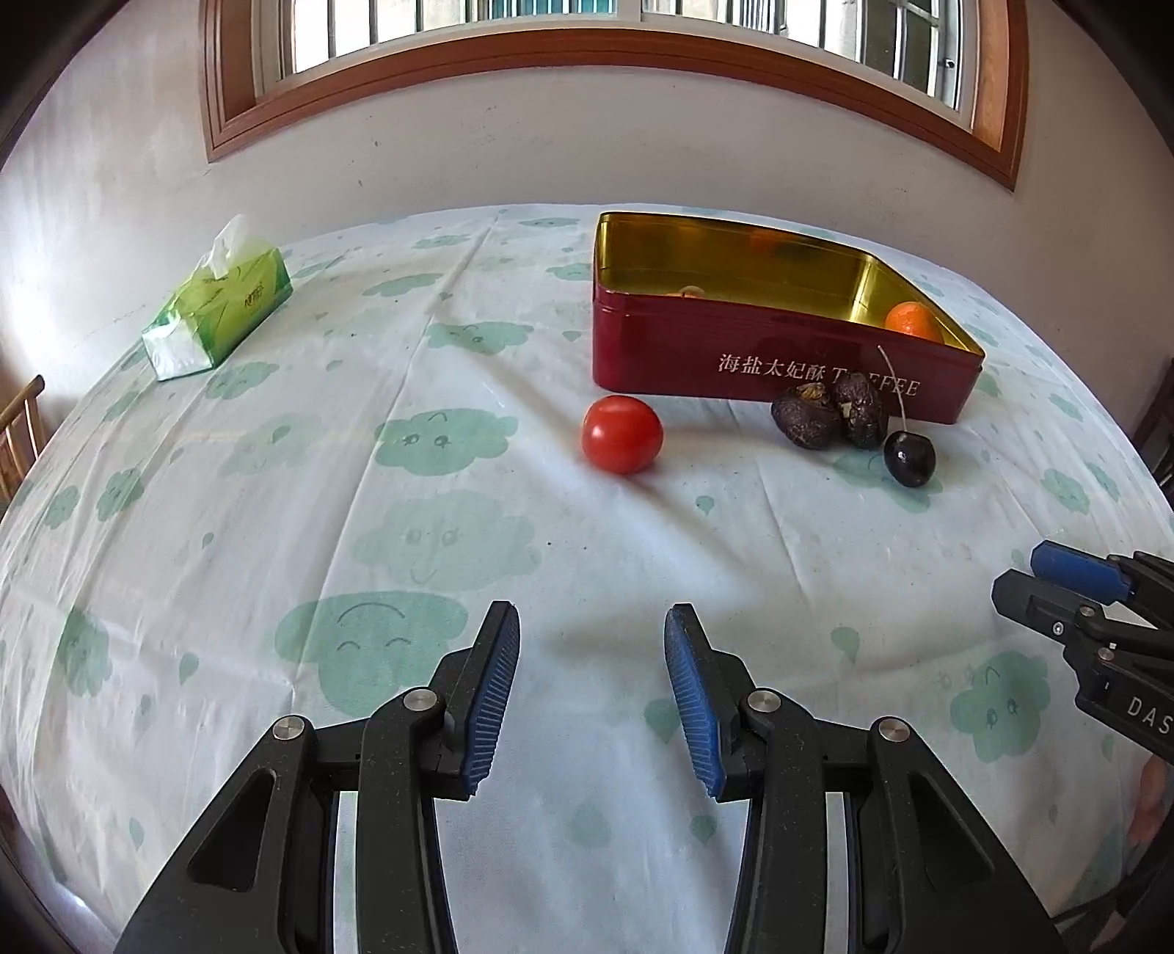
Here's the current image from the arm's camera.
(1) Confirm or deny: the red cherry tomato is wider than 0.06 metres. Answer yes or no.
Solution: no
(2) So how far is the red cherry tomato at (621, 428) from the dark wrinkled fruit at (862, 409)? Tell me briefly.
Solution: About 0.11 metres.
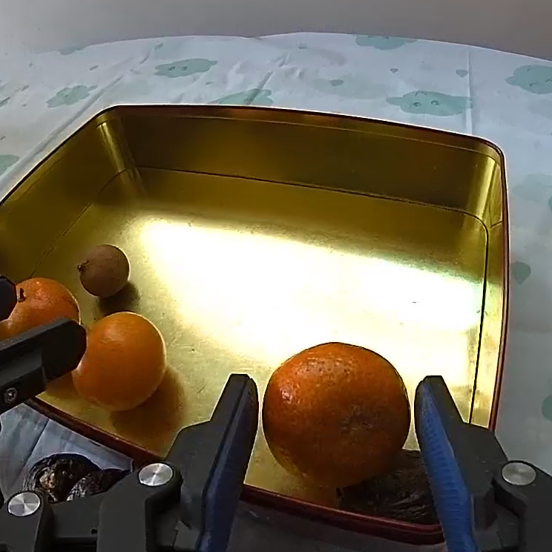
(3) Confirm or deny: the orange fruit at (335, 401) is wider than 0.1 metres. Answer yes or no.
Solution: no
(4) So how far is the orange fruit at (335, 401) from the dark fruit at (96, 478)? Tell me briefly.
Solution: About 0.08 metres.
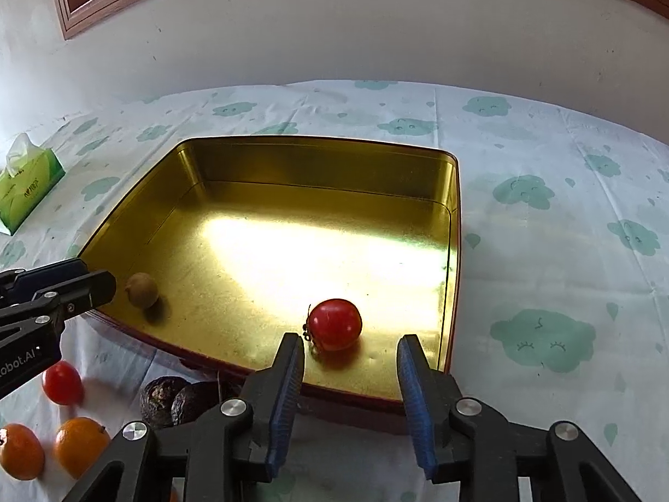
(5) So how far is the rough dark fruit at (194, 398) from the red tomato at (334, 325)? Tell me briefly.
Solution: About 0.08 metres.
